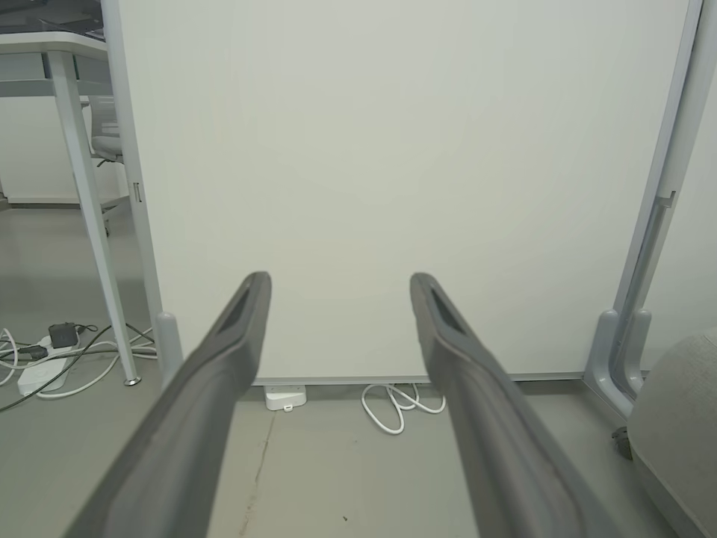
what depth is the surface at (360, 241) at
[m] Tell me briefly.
Measured from the camera, the surface at (360, 241) is 0.726 metres away.
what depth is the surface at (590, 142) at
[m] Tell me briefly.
Measured from the camera, the surface at (590, 142) is 0.676 metres away.
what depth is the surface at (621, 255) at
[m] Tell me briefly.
Measured from the camera, the surface at (621, 255) is 0.766 metres away.
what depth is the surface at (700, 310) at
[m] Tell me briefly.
Measured from the camera, the surface at (700, 310) is 0.830 metres away.
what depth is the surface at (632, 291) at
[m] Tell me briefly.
Measured from the camera, the surface at (632, 291) is 0.805 metres away.
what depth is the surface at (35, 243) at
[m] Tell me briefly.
Measured from the camera, the surface at (35, 243) is 2.050 metres away.
